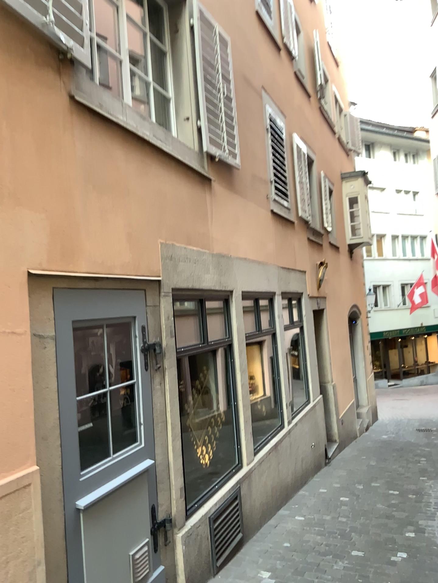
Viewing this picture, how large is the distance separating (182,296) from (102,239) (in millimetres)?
1140

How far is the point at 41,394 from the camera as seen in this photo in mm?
2285

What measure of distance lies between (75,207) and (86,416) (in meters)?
1.15

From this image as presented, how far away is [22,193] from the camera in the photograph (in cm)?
226

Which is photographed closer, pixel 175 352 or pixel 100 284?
pixel 100 284

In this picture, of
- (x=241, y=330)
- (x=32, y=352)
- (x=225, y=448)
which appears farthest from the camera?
(x=241, y=330)

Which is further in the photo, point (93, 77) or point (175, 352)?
point (175, 352)

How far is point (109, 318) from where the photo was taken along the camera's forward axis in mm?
2893

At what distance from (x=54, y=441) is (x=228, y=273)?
2.58m

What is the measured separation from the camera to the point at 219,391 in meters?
4.41

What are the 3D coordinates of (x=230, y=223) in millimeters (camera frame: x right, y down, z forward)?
(102, -646, 4723)

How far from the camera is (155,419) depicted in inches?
127

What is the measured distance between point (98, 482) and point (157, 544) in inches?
32.8

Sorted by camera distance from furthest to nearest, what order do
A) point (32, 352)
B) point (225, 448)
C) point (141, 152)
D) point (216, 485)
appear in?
1. point (225, 448)
2. point (216, 485)
3. point (141, 152)
4. point (32, 352)

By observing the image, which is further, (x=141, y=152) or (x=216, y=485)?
(x=216, y=485)

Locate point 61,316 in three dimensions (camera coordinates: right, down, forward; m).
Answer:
(-0.79, 0.13, 2.44)

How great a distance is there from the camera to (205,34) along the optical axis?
14.7 feet

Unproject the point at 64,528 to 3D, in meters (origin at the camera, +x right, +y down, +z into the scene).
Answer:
(-0.75, 1.15, 2.34)

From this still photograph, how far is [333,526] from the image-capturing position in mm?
4578

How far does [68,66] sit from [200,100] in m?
1.83

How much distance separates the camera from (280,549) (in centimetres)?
410

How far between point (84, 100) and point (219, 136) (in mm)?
2064

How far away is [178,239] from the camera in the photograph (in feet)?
12.1
